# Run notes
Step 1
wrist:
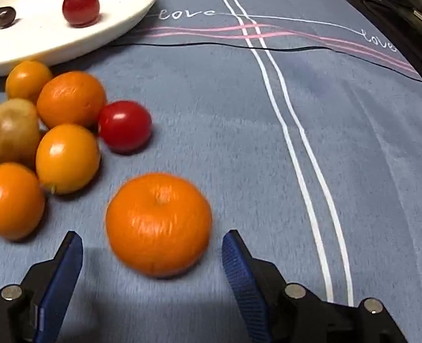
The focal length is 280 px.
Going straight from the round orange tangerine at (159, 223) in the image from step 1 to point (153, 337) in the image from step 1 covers 53 millimetres.
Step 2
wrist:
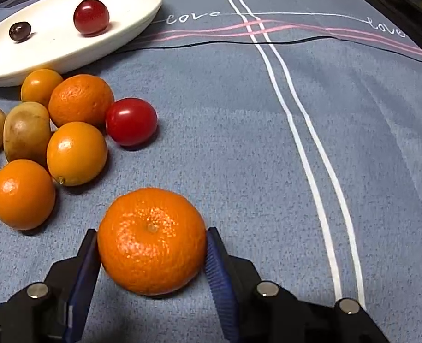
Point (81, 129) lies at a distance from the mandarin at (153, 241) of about 82 millimetres.
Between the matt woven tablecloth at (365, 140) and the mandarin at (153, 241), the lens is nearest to the mandarin.
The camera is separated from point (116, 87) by 213 millimetres.
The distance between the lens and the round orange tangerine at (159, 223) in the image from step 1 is 104 millimetres.
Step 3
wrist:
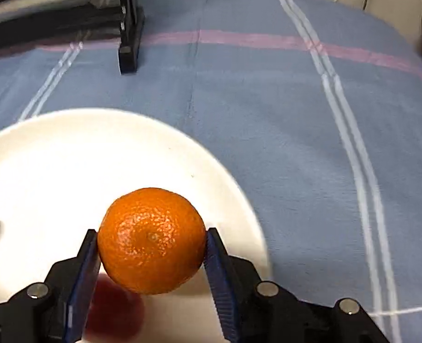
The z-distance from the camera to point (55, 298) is 67 millimetres.
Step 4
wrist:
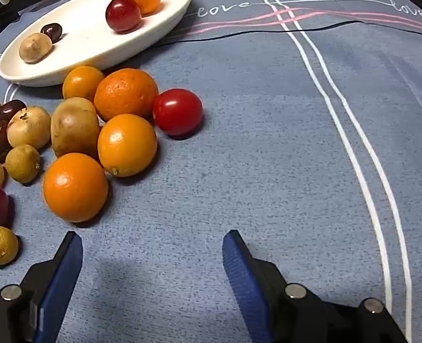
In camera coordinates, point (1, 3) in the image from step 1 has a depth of 261 millimetres.
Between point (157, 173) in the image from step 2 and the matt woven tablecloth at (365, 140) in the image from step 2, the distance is 140 millimetres.
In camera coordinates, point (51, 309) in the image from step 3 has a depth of 63 millimetres.
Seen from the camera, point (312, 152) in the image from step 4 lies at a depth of 161 millimetres.
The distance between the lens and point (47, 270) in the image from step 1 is 76 millimetres.
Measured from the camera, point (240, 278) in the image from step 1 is 98 millimetres away.
